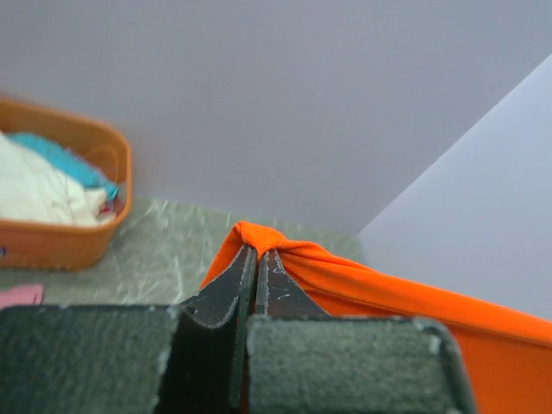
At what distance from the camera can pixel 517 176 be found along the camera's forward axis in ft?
2.668

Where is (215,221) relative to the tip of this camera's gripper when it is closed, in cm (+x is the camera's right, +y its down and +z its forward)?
(-15.4, 1.5, 75.9)

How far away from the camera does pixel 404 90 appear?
79.4cm

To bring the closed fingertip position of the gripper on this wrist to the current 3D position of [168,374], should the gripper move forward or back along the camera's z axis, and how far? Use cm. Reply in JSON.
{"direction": "back", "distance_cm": 11.3}

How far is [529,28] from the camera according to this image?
2.419 ft

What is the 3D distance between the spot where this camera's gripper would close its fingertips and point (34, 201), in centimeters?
53.9

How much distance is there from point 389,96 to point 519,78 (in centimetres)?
35.2

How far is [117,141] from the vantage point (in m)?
0.690

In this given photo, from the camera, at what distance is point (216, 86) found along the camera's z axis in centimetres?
68.3

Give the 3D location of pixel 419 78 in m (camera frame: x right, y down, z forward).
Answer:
(0.334, -0.303, 0.773)

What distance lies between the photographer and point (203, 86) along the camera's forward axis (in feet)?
2.222

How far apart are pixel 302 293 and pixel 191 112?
2.264 ft

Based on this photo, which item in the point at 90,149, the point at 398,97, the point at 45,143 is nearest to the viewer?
the point at 45,143

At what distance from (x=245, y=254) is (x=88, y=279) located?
631mm

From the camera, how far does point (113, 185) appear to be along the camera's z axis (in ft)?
2.240

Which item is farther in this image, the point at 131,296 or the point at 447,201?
the point at 447,201

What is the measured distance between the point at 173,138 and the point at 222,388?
74.7 centimetres

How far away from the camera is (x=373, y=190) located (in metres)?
1.052

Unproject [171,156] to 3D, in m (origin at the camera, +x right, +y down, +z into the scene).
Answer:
(-0.241, -0.122, 0.784)

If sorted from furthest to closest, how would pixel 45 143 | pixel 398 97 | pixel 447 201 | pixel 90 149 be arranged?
pixel 447 201 > pixel 398 97 > pixel 90 149 > pixel 45 143

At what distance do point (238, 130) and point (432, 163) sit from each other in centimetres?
61.2

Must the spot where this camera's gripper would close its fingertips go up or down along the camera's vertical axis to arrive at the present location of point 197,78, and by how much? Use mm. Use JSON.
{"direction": "up", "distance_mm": 274}

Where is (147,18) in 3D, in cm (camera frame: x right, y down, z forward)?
(-21.5, -32.2, 56.4)

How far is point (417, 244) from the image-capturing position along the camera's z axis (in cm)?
101.4

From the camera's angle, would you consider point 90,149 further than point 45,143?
Yes

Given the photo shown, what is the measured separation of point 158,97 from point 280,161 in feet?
1.104

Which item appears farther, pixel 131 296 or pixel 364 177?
pixel 364 177
